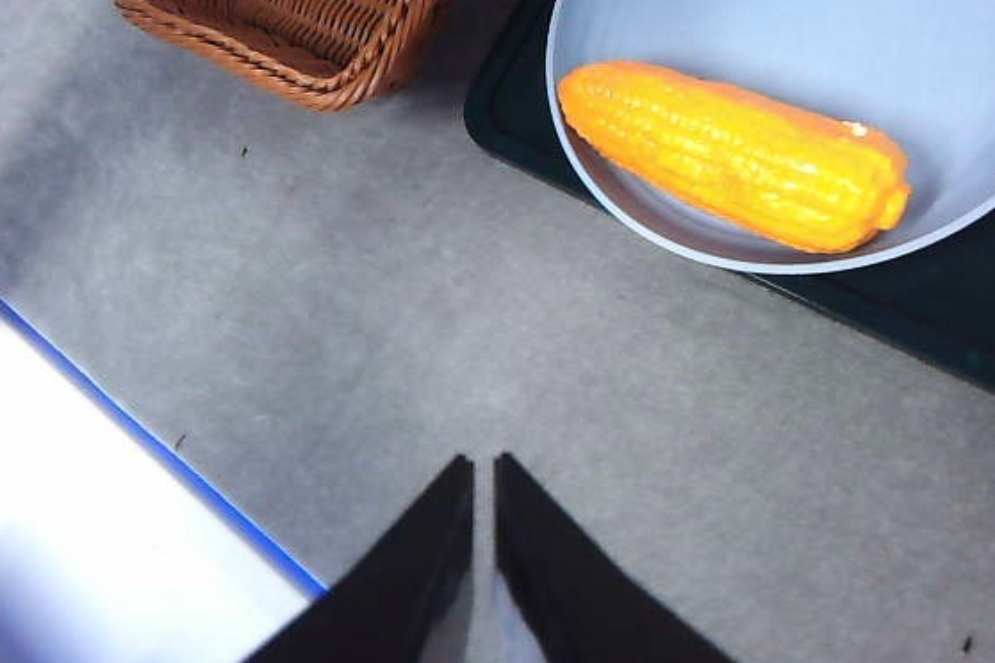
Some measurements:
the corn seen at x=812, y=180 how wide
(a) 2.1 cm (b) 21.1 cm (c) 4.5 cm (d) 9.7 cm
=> c
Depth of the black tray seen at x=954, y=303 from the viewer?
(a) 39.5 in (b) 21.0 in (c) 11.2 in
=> c
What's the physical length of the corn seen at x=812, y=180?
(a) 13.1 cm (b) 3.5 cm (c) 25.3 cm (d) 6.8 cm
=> a
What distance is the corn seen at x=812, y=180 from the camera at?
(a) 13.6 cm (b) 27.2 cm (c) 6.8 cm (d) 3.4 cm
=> b
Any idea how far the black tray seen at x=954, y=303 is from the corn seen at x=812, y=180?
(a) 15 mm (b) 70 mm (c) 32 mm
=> b
